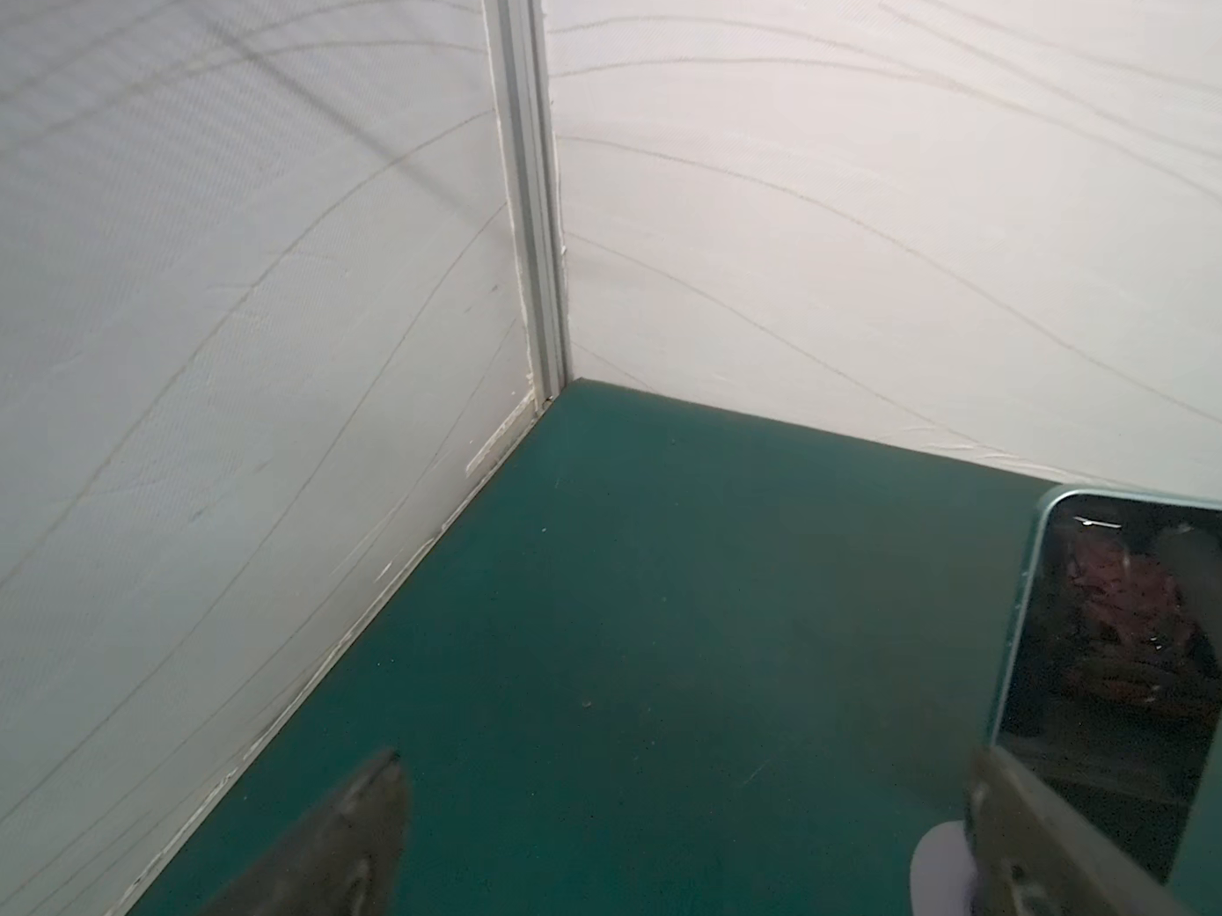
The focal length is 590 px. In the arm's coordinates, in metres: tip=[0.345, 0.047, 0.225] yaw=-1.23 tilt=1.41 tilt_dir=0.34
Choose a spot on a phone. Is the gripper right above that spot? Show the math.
Phone: pixel (1144, 571)
Where the gripper would land: below the image
Offset right in the image ≈ 0.156 m
Offset up in the image ≈ 0.090 m
Image right, in the arm's axes = (cos(yaw), sin(yaw)) = (cos(-1.23), sin(-1.23)) = (0.334, -0.942)
Image up, in the arm's axes = (-sin(yaw), cos(yaw)) = (0.942, 0.334)
Move = offset right × image right + offset up × image up = 0.156 × (0.334, -0.942) + 0.090 × (0.942, 0.334) = (0.137, -0.117) m
Target = tip + move = (0.345, 0.047) + (0.137, -0.117) = (0.482, -0.070) m
Length of the move = √(0.137² + (-0.117)²) = 0.180 m
Lined up (within 0.02 m)? 0.180 ≥ 0.02, so no
